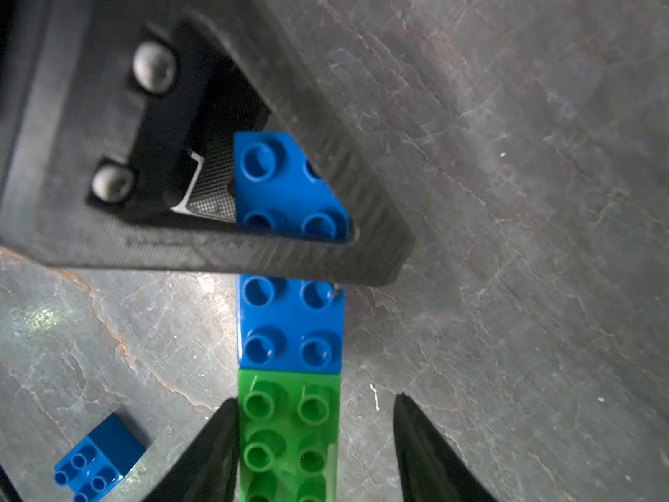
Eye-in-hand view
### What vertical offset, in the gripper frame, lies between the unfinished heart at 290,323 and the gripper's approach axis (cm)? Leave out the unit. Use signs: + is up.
3.4

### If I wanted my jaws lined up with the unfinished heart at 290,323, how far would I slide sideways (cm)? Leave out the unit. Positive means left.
0.9

